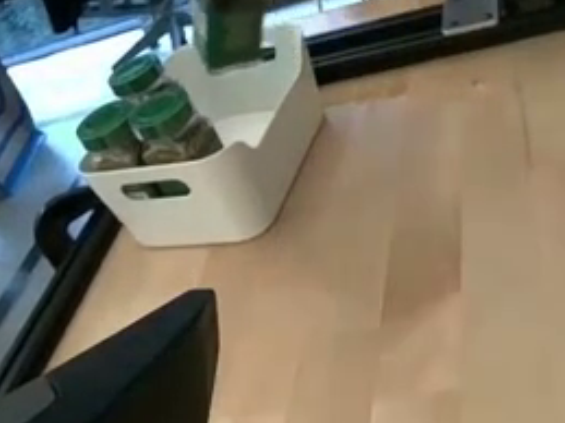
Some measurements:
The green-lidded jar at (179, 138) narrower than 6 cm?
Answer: yes
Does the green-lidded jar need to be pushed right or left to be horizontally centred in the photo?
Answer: right
